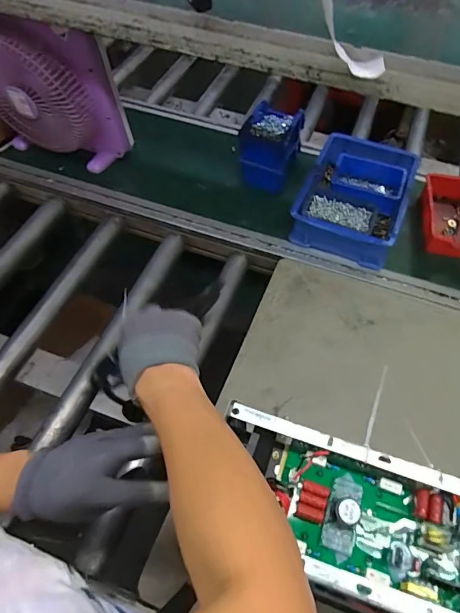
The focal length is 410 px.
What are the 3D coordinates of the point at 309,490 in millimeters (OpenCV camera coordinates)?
(81, 181, 410)

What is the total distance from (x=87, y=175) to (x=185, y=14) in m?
0.506

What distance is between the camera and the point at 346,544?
39.3 cm

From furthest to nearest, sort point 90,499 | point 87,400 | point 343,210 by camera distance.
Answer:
point 343,210 → point 87,400 → point 90,499

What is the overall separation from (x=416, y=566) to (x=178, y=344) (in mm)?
316

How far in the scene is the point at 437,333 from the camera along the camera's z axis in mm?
730

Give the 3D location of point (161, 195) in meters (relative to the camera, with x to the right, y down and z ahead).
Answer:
(-0.157, -0.263, 0.990)

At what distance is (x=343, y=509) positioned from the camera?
1.278 feet

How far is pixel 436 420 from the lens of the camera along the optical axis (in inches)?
24.78

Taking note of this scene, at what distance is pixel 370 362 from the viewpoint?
691mm

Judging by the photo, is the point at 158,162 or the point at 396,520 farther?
the point at 158,162

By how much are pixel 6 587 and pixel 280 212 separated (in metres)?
0.877

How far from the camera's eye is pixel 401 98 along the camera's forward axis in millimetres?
546

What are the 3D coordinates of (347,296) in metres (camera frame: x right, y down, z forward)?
(0.226, -0.020, 0.773)

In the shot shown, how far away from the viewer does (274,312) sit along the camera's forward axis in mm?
775

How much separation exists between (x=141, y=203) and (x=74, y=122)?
21.8 cm

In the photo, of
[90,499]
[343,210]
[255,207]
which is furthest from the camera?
[255,207]

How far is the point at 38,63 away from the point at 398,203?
0.740 metres

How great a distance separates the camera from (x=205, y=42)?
23.61 inches

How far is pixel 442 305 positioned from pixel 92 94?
81.5 cm

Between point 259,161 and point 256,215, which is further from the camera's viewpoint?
point 256,215

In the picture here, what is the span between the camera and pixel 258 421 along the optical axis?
16.92 inches

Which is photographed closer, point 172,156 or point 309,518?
point 309,518
